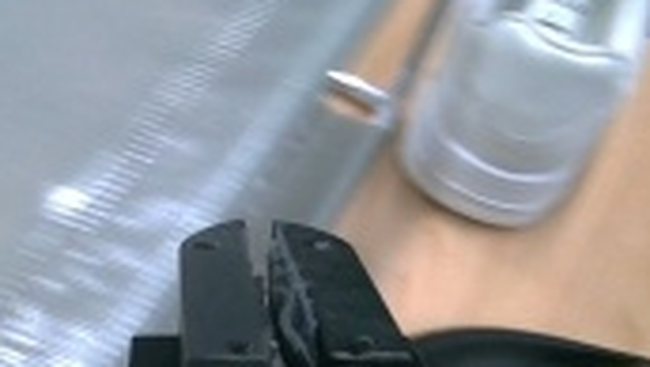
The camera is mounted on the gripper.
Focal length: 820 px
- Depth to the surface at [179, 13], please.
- Approx. 7.4 inches.
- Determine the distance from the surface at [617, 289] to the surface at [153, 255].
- Approx. 12.8 inches.
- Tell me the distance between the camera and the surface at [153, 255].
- Approx. 5.8 inches.
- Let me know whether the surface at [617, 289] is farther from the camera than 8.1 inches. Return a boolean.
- True
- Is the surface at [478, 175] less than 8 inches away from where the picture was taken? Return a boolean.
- False
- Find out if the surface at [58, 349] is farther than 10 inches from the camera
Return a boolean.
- False
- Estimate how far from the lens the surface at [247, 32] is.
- Approx. 7.4 inches.
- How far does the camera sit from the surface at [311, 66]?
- Approx. 7.0 inches.
